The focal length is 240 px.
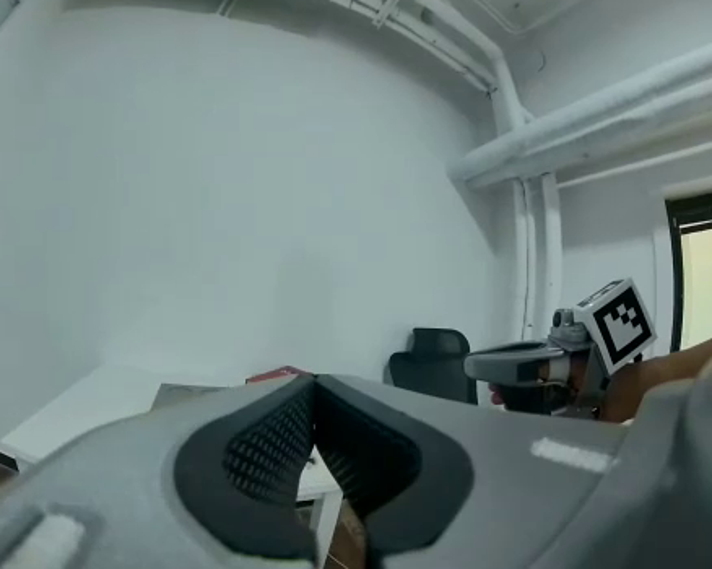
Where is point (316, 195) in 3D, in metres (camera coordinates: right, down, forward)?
(-0.175, -0.408, 1.067)

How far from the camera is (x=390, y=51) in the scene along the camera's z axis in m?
1.293

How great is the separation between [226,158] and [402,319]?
3.832ft

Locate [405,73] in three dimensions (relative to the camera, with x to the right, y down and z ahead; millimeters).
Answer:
(404, -1413, 1350)

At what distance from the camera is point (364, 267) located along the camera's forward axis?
47.59 inches

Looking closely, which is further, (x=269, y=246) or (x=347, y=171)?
(x=347, y=171)

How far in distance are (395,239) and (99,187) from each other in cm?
140.6

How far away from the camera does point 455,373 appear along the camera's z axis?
51.10 inches

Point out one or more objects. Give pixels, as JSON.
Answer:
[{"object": "box", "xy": [192, 395]}]

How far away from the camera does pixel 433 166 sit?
4.727 feet

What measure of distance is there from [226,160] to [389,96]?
3.535ft

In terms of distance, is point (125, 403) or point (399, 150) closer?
point (125, 403)

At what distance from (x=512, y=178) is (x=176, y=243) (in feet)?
6.069

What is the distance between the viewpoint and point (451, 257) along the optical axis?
4.981 ft

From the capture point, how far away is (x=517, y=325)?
137.3 centimetres

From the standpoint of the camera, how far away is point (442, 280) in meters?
1.484

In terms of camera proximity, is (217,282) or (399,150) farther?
(399,150)

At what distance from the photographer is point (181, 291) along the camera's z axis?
2.639 feet
